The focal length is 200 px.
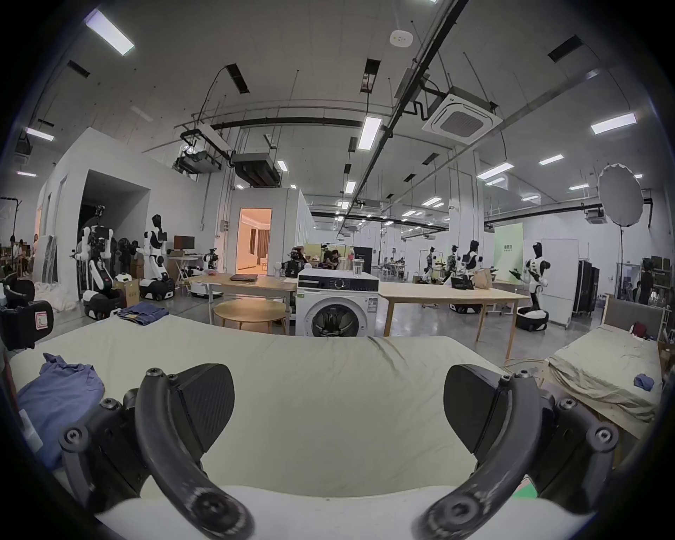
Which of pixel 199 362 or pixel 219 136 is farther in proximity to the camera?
pixel 219 136

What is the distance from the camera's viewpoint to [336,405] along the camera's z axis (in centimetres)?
47.7

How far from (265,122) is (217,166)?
256.3 cm

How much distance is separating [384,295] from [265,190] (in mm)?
5889

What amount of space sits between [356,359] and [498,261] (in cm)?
499.5

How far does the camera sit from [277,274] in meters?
2.711

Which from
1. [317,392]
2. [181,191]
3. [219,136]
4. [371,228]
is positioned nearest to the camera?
[317,392]

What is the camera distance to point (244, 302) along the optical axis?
196.0 centimetres

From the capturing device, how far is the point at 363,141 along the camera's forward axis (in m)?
3.549

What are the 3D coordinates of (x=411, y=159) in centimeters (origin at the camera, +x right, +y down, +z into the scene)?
(294.2, -442.5, 683.0)

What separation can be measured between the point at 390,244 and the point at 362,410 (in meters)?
8.078

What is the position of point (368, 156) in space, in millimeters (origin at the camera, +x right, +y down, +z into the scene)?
(1236, -4566, 7182)

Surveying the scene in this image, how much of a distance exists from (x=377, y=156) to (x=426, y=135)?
95.62 inches

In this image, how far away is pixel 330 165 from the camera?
803.2 cm

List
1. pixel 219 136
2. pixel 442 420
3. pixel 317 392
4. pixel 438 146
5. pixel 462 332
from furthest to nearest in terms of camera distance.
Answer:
pixel 438 146
pixel 219 136
pixel 462 332
pixel 317 392
pixel 442 420

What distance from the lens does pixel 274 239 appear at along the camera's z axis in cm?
605.6

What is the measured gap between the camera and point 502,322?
9.278ft

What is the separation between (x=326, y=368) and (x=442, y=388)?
1.367 feet

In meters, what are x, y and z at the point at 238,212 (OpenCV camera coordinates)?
(-3.221, -1.872, 5.806)

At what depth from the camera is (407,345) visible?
0.896m

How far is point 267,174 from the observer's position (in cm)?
505.7

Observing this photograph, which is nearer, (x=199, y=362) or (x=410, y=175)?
(x=199, y=362)

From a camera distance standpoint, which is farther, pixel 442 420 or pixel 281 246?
pixel 281 246
